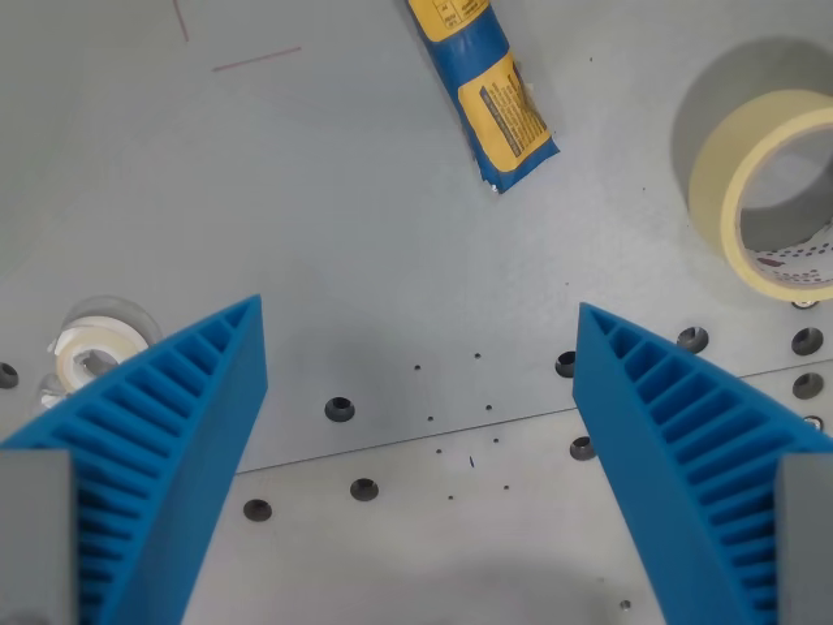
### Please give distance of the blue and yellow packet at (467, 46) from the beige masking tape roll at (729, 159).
13.5 cm

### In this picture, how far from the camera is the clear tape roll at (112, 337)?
44.5 cm

